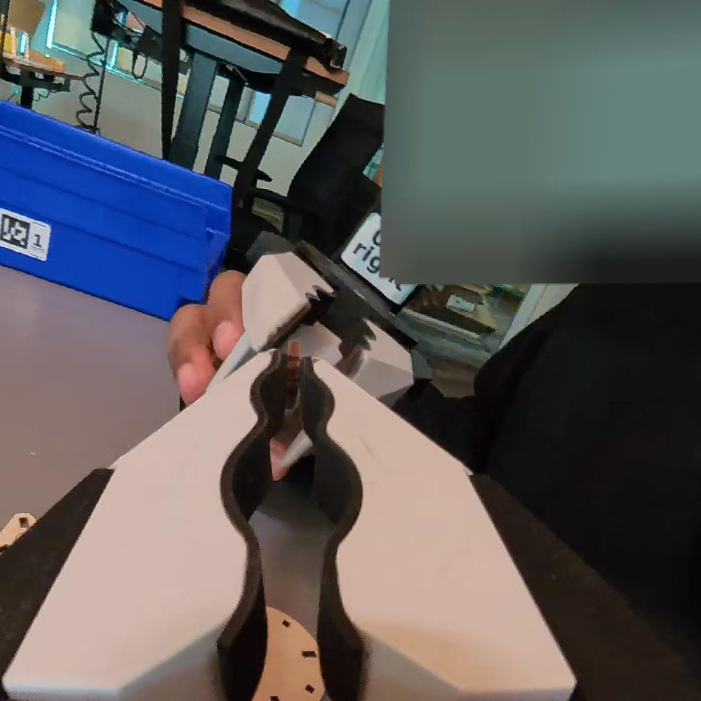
Input: Please determine how far apart the round wooden disc located at column 281, row 674 and the blue bin located at column 24, row 183 are. (Unit: mm)
Output: 410
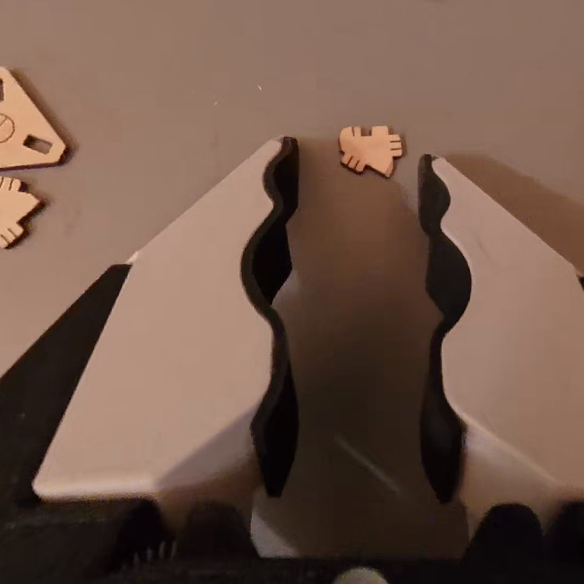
Input: Please determine how far apart pixel column 267, row 111 and pixel column 342, row 84 are. (Unit: mm)
Output: 22
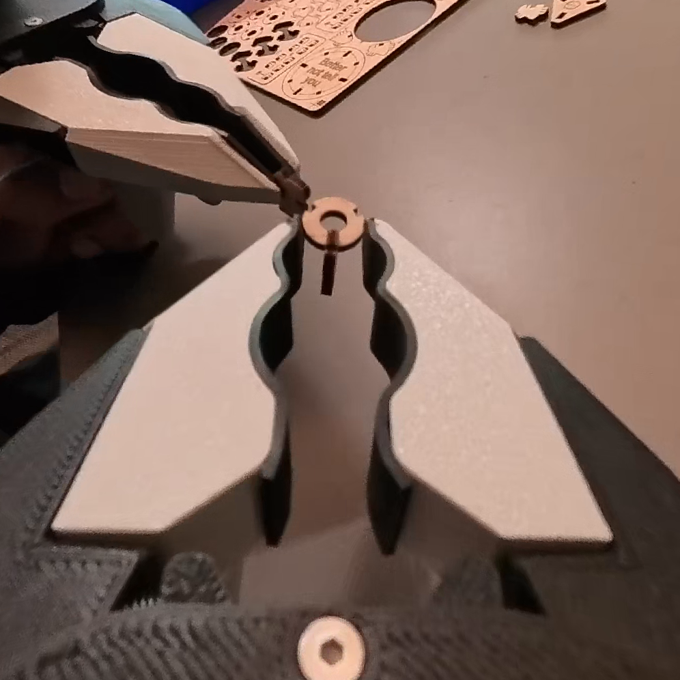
Input: Please determine how far apart the thin wooden strip located at column 326, row 271 and the cut-out wooden sheet located at column 360, row 16 are. (Unit: mm)
Output: 282
